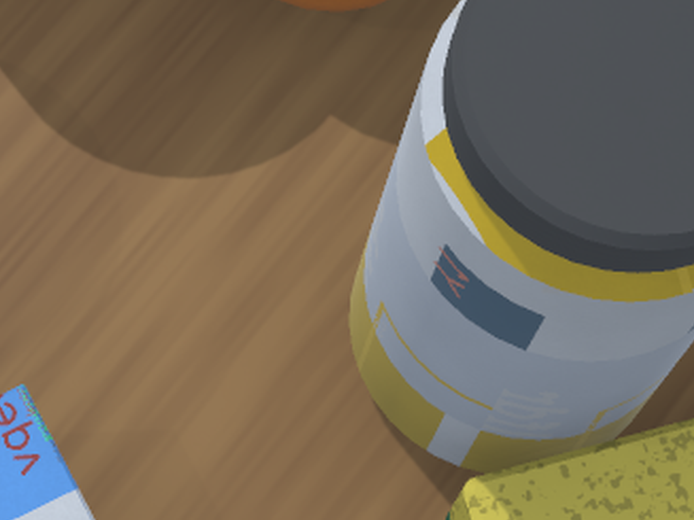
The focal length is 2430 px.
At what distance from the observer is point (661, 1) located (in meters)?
0.423

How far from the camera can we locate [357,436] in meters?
0.536

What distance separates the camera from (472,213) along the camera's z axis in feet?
1.396

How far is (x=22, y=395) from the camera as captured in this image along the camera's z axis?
0.491 m

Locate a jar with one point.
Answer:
(580, 183)

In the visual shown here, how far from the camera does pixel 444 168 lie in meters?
0.428

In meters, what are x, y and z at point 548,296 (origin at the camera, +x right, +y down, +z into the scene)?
(0.035, 0.006, 0.428)

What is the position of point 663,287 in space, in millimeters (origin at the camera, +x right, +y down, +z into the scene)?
(55, 5, 425)

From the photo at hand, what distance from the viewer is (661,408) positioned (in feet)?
1.792

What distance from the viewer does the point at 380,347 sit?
1.671 ft

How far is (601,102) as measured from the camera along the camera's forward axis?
16.35 inches
